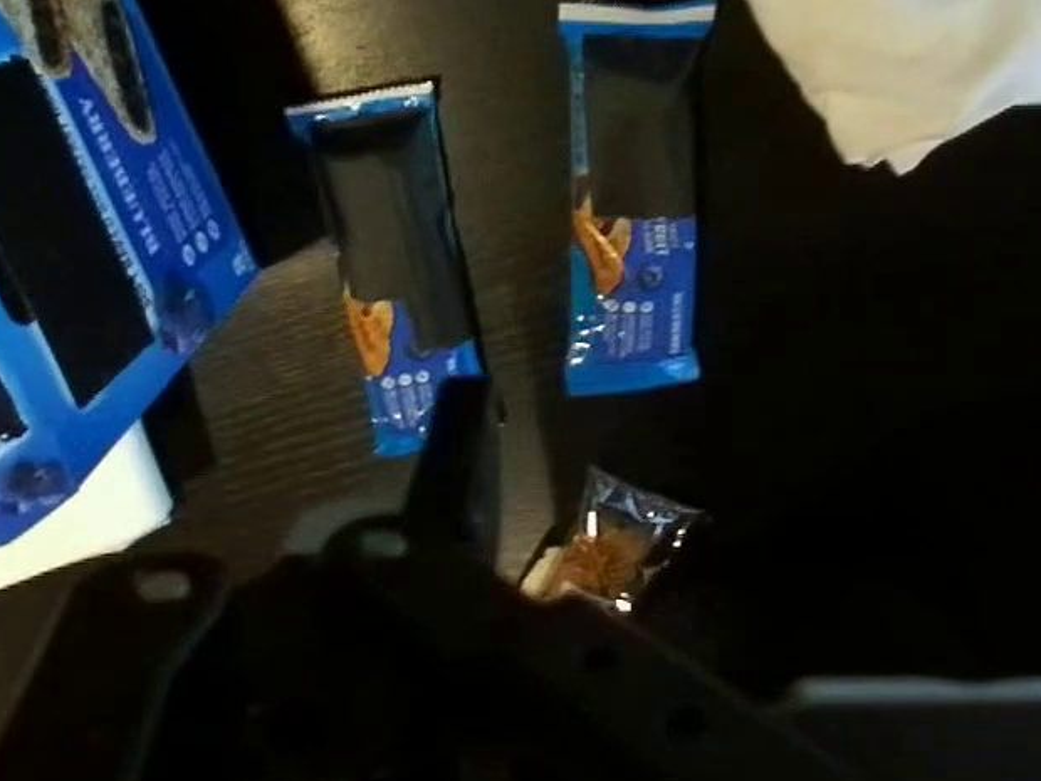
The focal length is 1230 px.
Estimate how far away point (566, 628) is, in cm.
9.4
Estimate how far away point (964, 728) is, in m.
0.092
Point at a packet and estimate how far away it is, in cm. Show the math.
Position in the image: (632, 46)
Endpoints: (636, 5), (645, 388)
Apparent size = sqrt((645 - 636)^2 + (388 - 5)^2) = 383 px
Physical size ≈ 14.0 cm
Depth = focal length * physical size / apparent size = 1230 * 14.0 / 383 = 45.0 cm
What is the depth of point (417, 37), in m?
0.419
